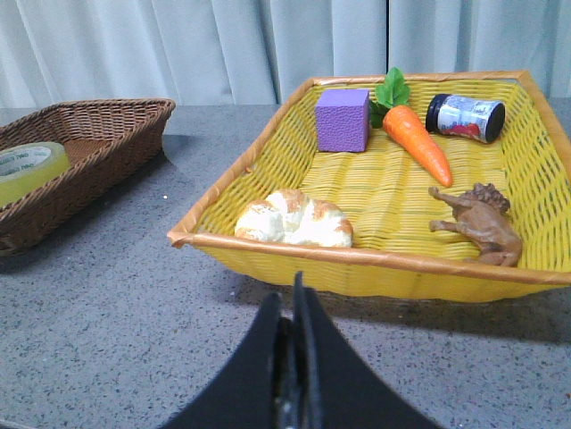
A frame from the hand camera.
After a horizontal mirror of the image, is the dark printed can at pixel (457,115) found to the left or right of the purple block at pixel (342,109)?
Left.
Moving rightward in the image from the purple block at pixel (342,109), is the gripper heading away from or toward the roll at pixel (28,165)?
Away from.
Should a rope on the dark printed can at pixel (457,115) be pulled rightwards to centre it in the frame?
No.
